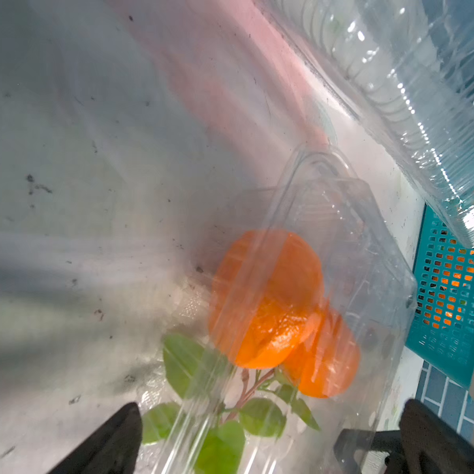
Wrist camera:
How far is the container at <463, 275> laterally from where the fingertips are?
Right by 0.263 m.
Give the depth of the container at <463, 275> relative to the camera.
Approx. 0.364 m.
